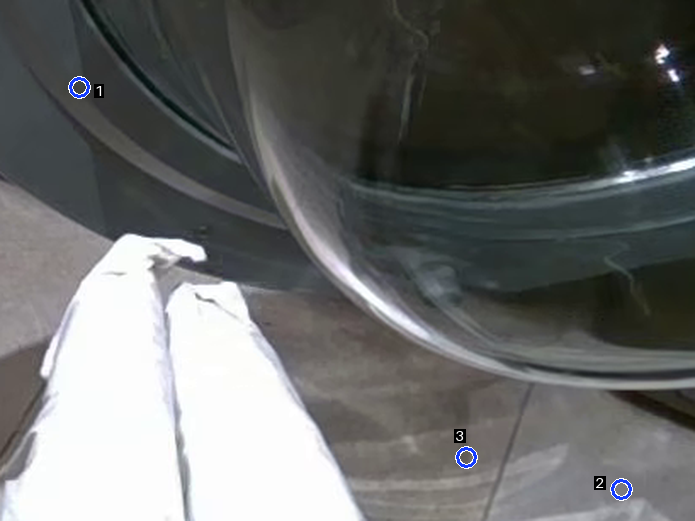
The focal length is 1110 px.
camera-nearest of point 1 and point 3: point 1
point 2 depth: 87.9cm
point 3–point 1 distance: 55.7cm
